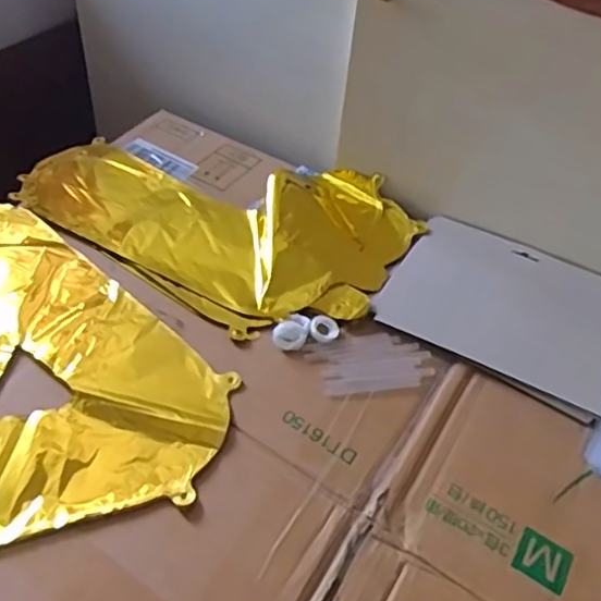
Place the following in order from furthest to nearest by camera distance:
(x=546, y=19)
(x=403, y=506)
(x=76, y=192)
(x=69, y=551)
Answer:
1. (x=76, y=192)
2. (x=546, y=19)
3. (x=403, y=506)
4. (x=69, y=551)

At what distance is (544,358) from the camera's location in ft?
2.014

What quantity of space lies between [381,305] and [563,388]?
0.538 ft

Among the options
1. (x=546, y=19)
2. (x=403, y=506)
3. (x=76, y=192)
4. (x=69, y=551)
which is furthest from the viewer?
(x=76, y=192)

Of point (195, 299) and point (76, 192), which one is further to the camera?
point (76, 192)

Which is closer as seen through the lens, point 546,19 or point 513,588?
point 513,588

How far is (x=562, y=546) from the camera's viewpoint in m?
0.508

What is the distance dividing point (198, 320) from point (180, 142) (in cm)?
30.5

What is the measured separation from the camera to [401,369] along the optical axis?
0.591 meters

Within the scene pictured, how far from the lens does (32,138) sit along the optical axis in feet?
3.863

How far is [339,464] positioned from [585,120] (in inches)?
15.71

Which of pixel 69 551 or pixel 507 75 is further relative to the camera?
pixel 507 75

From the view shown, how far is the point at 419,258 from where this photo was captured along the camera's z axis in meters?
0.683

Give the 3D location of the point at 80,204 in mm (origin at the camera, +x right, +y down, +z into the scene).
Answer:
(-247, -108, 716)

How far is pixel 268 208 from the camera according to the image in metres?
0.681

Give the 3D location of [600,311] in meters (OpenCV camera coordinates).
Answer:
(0.272, 0.007, 0.648)

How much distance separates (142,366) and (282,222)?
211 millimetres

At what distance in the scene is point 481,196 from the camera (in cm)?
71.4

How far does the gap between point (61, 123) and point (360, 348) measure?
878mm

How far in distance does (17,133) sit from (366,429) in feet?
2.986

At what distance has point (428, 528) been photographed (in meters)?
0.506

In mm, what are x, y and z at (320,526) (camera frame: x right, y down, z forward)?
(12, 159, 497)

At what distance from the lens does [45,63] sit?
1100 mm
